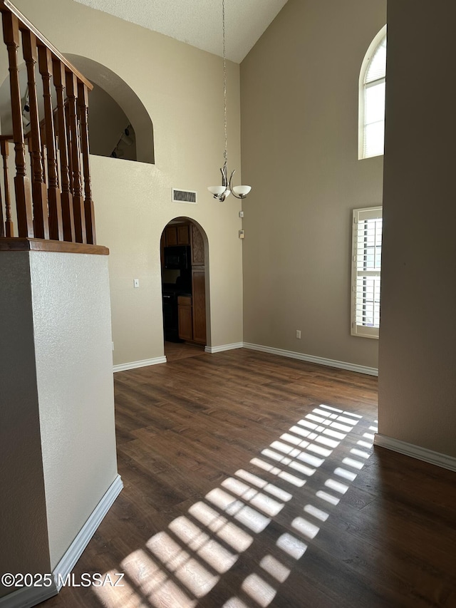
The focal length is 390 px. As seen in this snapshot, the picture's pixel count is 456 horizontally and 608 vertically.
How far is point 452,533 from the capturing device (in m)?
2.01

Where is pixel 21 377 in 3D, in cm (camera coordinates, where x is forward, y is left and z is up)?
(158, 84, -30)

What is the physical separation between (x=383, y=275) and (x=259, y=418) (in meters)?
1.67

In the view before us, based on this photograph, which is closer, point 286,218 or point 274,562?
point 274,562

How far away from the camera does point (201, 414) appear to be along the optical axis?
3697 millimetres

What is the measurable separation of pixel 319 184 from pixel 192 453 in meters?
3.88

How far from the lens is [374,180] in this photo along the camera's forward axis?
4.64 m

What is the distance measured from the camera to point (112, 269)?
5.11m

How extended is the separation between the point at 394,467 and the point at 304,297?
3.16 meters

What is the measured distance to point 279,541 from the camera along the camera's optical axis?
1.97m

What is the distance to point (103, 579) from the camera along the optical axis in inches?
69.4

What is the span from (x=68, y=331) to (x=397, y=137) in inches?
99.9

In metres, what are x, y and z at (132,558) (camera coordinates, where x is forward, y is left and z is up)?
(1.88, 0.46, -1.23)

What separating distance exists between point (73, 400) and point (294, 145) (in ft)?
15.8

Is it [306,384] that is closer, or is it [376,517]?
[376,517]

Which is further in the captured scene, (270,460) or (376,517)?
(270,460)

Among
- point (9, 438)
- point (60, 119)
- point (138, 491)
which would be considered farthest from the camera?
point (138, 491)

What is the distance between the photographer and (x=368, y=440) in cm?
310

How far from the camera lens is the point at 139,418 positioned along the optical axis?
365cm

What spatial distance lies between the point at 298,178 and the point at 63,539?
16.4ft

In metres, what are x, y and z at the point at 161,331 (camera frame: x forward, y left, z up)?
(5.71, 0.98, -0.40)

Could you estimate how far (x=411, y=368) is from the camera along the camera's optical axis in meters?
2.79

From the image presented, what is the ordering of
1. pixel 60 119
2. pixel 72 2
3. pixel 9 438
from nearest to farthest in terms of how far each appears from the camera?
pixel 9 438 → pixel 60 119 → pixel 72 2
